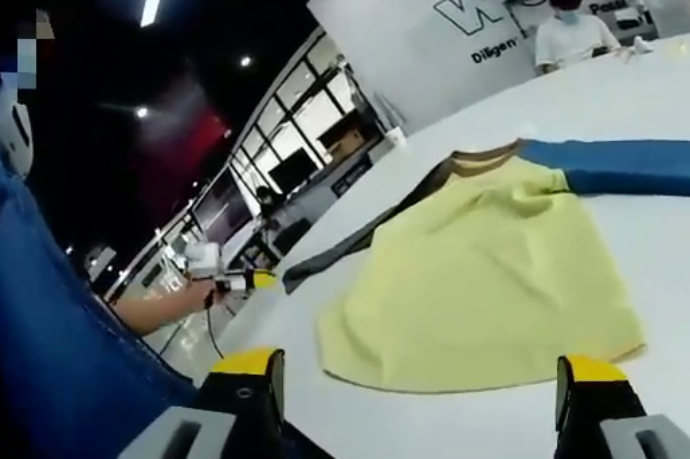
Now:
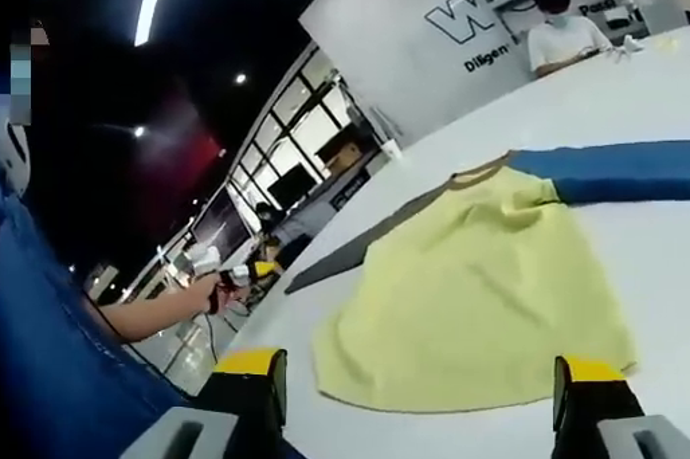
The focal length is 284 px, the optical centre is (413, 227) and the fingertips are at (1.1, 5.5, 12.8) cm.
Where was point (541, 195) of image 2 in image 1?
[552, 184]
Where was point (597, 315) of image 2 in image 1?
[606, 299]
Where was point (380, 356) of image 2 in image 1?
[388, 336]
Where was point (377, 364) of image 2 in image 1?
[385, 344]
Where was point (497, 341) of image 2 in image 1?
[507, 322]
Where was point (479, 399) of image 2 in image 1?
[488, 378]
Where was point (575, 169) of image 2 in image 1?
[584, 162]
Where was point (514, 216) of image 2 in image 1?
[525, 203]
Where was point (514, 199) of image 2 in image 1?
[525, 187]
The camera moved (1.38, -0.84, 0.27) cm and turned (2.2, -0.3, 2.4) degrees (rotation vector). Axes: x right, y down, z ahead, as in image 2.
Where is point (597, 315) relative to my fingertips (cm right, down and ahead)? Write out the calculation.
Match in image 1: (606, 299)
Lens distortion: too large to triangulate
Depth by eye: about 15.7 cm
Right of the camera: about 12.6 cm
Down from the camera: about 6.0 cm
From the fingertips = (right, down, depth) - fingertips = (12.6, 6.0, 15.7) - (1.1, 5.5, 12.8) = (11.5, 0.5, 2.9) cm
Between the fingers? no
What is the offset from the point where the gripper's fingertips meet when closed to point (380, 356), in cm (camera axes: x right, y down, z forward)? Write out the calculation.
Match in image 1: (388, 336)
Lens distortion: too large to triangulate
Depth by eye: about 25.6 cm
Right of the camera: about -3.2 cm
Down from the camera: about 12.6 cm
From the fingertips = (right, down, depth) - fingertips = (-3.2, 12.6, 25.6) - (1.1, 5.5, 12.8) = (-4.3, 7.1, 12.8) cm
Between the fingers? no
